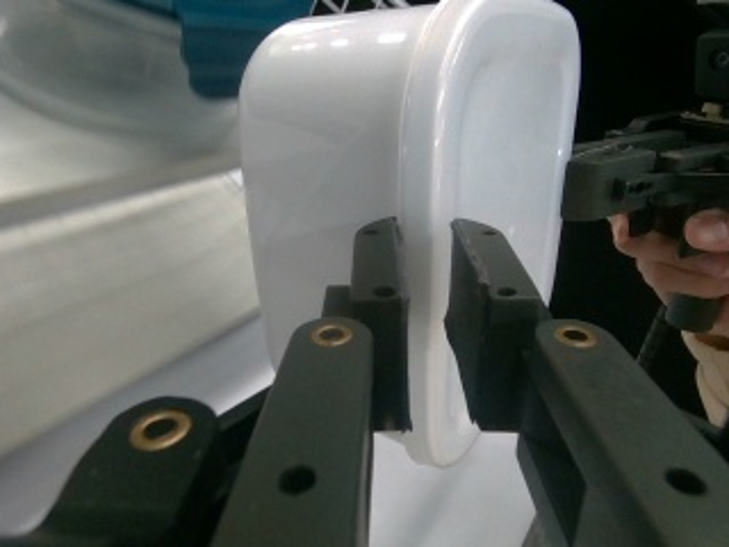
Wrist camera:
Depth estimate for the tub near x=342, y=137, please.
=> About 132 mm from the camera.
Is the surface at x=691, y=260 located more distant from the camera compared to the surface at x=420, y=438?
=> yes
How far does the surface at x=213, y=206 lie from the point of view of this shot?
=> That's 473 mm.
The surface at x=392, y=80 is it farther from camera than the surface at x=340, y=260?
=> no
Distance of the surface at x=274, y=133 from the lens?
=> About 151 mm.
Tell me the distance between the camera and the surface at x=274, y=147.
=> Roughly 152 mm.
